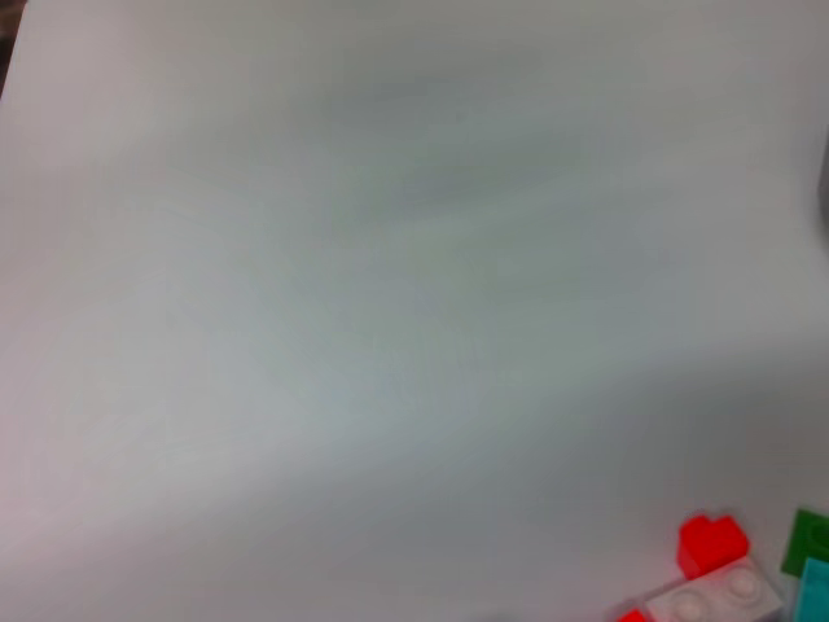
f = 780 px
From the viewpoint of this photo, the red block at [711, 542] is 8 in away.
The camera sees the white block at [715, 598] at a depth of 8 in.
